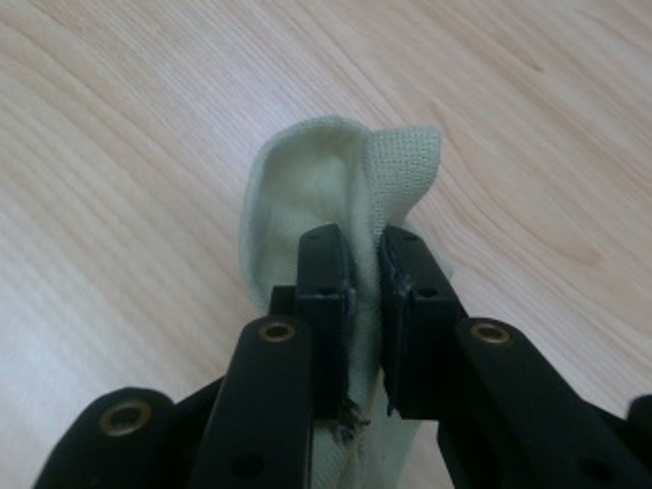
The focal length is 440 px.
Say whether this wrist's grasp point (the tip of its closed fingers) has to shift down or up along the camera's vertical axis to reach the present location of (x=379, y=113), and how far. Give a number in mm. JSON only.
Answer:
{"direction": "up", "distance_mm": 64}

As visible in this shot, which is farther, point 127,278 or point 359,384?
point 127,278

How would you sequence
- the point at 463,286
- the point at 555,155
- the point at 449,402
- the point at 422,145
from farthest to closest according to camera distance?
the point at 555,155 > the point at 463,286 > the point at 422,145 > the point at 449,402

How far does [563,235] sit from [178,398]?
0.553ft

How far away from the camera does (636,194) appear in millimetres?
205

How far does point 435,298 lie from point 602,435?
3.1 cm

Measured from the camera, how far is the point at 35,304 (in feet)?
0.50

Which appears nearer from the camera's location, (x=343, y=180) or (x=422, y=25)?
(x=343, y=180)

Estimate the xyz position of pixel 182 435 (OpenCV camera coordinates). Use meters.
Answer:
(-0.020, 0.027, 0.062)

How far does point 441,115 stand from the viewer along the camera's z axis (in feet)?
0.65

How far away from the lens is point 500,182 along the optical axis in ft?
0.64

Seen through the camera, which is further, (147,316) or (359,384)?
(147,316)

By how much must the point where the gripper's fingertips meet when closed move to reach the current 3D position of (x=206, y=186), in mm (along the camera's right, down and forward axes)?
(-52, -29, 60)

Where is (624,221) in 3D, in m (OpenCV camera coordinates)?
(0.133, -0.010, 0.200)

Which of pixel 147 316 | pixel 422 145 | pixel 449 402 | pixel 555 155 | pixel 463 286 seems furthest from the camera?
pixel 555 155

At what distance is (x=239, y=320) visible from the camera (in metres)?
0.16

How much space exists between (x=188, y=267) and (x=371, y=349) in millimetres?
95

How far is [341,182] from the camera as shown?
0.10m

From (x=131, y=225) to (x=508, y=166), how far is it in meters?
0.16

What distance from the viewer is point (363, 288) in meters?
0.09

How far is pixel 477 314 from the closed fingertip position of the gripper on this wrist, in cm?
8.7

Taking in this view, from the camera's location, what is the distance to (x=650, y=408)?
60 mm

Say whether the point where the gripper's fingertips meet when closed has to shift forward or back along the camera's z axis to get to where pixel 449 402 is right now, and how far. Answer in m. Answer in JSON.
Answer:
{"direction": "back", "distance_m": 0.035}

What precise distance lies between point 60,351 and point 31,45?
0.411ft

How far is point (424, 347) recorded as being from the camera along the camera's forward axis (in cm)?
7.9

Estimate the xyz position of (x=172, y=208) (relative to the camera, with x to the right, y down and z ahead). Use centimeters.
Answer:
(-5.9, -1.4, 16.8)
